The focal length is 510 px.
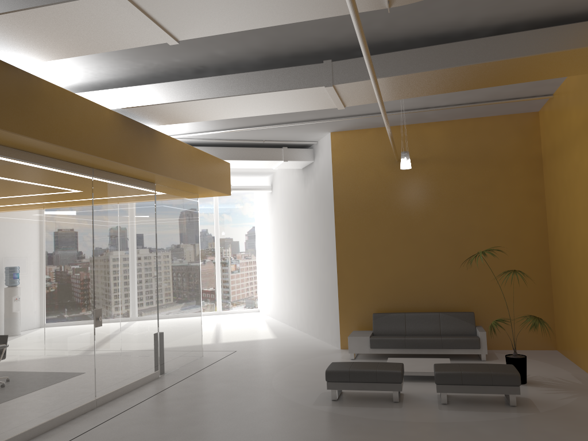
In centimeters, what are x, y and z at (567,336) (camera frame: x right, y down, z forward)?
(464, 196, 864)

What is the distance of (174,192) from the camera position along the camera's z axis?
9440mm

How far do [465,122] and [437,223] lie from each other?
2070 mm

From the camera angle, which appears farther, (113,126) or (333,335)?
(333,335)

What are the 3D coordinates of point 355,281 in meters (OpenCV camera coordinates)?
(1.25, 1.25, 10.41)

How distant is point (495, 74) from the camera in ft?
20.5

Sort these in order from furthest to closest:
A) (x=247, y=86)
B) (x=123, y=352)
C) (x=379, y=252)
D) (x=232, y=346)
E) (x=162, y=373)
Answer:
(x=232, y=346) → (x=379, y=252) → (x=162, y=373) → (x=123, y=352) → (x=247, y=86)

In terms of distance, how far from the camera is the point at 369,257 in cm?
1036

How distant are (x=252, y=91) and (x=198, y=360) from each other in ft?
18.5

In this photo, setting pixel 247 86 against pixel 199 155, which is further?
pixel 199 155

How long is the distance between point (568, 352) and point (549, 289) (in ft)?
4.18

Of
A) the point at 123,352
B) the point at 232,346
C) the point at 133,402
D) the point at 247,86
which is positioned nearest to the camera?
the point at 247,86

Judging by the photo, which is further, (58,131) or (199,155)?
(199,155)

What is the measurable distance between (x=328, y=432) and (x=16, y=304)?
3.74 m

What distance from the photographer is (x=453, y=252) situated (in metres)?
9.96

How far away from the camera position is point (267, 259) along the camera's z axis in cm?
1666

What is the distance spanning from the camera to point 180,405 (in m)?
6.87

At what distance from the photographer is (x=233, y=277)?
59.0 ft

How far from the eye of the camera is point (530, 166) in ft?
31.9

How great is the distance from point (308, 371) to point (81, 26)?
243 inches

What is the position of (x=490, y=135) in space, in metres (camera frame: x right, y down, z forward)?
(3.83, -1.65, 9.92)

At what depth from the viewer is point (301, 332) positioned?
12.9 m

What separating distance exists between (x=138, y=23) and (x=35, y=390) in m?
4.25
